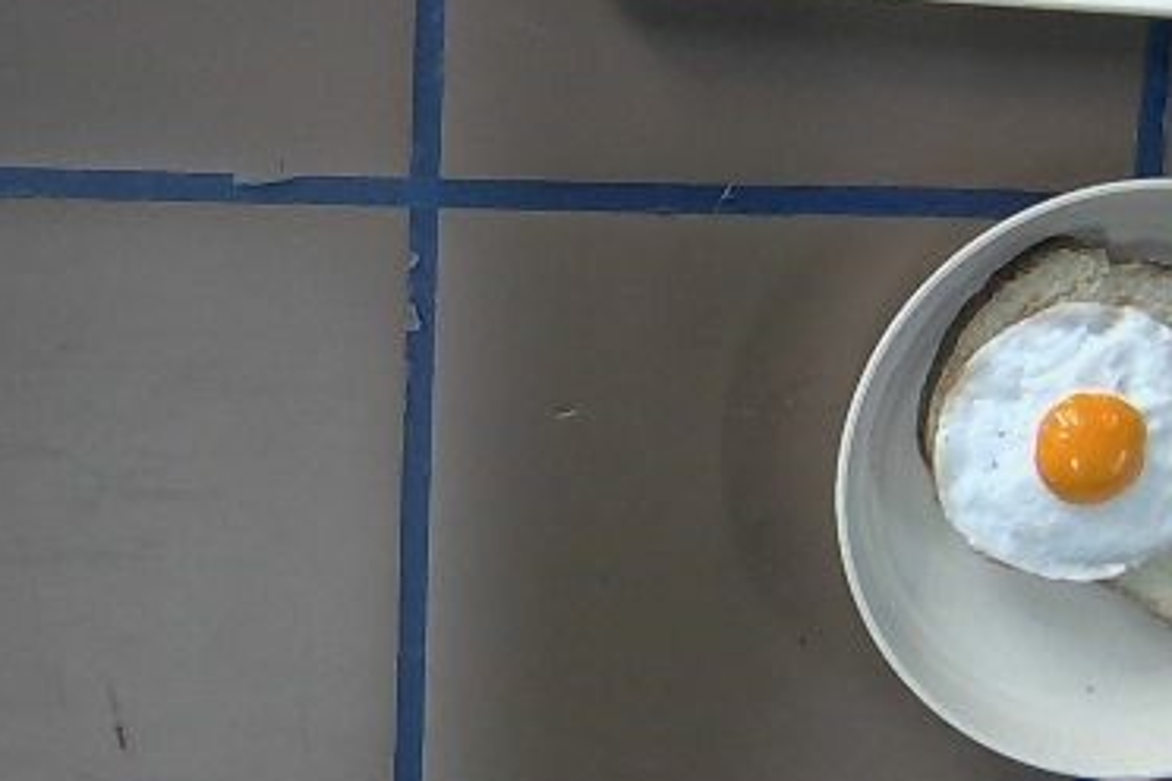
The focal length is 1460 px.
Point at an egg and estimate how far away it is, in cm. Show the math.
Pixel: (1082, 439)
Edge pixels: (1017, 327), (1137, 566)
Size in the image = sqrt((1137 - 1017)**2 + (566 - 327)**2) = 267 px
Actual size ~ 8.9 cm
Depth = focal length * actual size / size in the image = 1460 * 8.9 / 267 = 48.7 cm
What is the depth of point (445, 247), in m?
0.493
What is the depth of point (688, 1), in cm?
48.1
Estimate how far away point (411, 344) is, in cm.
49.8
